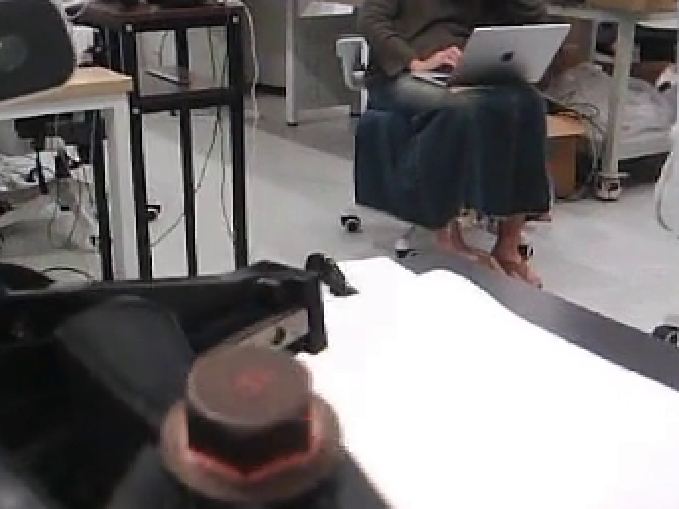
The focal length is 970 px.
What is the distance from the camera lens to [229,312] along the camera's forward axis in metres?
0.23

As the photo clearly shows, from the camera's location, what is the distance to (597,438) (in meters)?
0.63

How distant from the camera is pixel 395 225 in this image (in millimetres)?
3624

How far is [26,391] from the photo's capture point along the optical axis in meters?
0.19

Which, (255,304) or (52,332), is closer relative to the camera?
(52,332)

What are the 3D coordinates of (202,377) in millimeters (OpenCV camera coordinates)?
(-15, 13, 102)

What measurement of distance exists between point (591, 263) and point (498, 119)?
2.173 feet

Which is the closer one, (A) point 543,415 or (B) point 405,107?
(A) point 543,415

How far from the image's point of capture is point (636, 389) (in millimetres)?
693

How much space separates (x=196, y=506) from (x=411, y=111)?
301.5 cm

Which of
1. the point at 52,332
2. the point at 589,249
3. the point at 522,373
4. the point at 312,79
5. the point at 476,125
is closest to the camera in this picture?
the point at 52,332

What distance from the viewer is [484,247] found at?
10.813 feet

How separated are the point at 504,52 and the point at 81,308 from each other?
2.88m

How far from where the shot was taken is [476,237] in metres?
3.30

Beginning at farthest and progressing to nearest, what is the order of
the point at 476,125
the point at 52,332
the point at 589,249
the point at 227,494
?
the point at 589,249
the point at 476,125
the point at 52,332
the point at 227,494

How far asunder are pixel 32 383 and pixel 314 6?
17.274 ft

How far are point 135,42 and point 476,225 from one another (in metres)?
1.51

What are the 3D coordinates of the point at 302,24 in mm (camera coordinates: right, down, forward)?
(-201, -1259, 5292)

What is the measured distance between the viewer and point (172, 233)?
10.471 feet

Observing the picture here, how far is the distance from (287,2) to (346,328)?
15.665ft

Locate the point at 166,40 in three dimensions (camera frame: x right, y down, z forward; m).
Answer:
(-0.414, -0.515, 2.292)

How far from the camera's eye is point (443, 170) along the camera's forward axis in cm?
299.5
